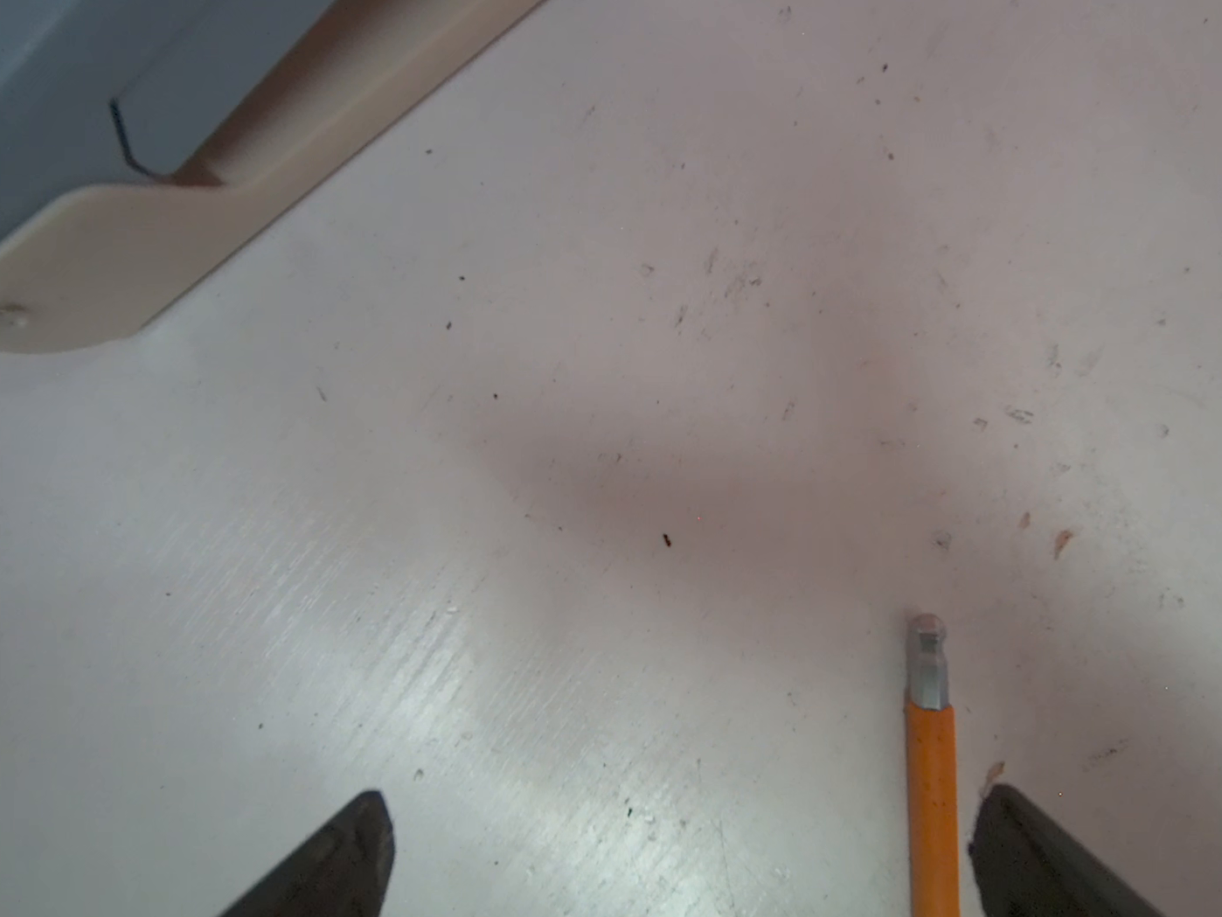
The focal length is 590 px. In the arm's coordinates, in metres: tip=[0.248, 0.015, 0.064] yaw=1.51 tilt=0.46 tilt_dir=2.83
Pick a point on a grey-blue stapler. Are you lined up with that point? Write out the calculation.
Grey-blue stapler: pixel (15, 115)
Going straight down, the gripper lands at: (645, 701)
Gap right in the image ≈ -0.097 m
Gap up in the image ≈ 0.104 m
Image right, in the arm's axes = (cos(yaw), sin(yaw)) = (cos(1.51), sin(1.51)) = (0.061, 0.998)
Image up, in the arm's axes = (-sin(yaw), cos(yaw)) = (-0.998, 0.061)
Move = gap right * image right + gap up * image up = -0.097 * (0.061, 0.998) + 0.104 * (-0.998, 0.061) = (-0.110, -0.090) m
Goal = tip + move = (0.248, 0.015) + (-0.110, -0.090) = (0.138, -0.075) m
Distance to move = sqrt((-0.110)^2 + (-0.090)^2) = 0.142 m
Lined up (within 0.02 m)? 0.142 >= 0.02, so no
